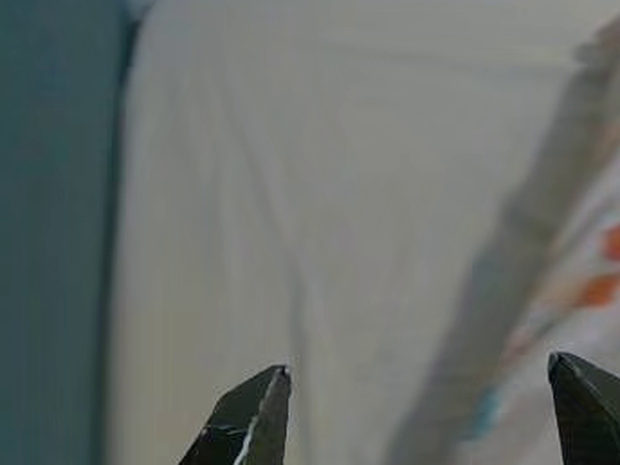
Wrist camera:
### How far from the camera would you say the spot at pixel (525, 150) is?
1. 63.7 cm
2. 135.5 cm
1. 63.7 cm

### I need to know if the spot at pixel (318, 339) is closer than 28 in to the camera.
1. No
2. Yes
2. Yes

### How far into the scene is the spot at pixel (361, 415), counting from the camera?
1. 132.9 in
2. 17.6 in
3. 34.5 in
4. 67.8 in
2. 17.6 in

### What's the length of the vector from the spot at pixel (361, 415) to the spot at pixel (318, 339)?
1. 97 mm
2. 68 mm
2. 68 mm

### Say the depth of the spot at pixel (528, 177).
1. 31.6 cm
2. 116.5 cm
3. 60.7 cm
3. 60.7 cm

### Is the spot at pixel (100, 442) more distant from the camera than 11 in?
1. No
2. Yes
2. Yes

